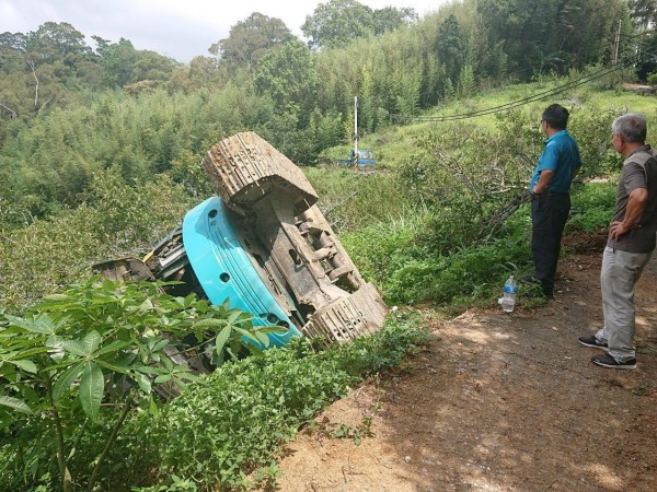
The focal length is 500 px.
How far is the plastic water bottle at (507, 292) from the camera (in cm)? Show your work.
Opposite edges: (510, 275), (506, 313)
Actual span: about 35.2 cm
Span in pixels = sqrt((510 - 506)^2 + (313 - 275)^2) = 38 px
Distance from the camera = focal length * actual span / span in pixels = 500 * 35.2 / 38 = 463.2 cm
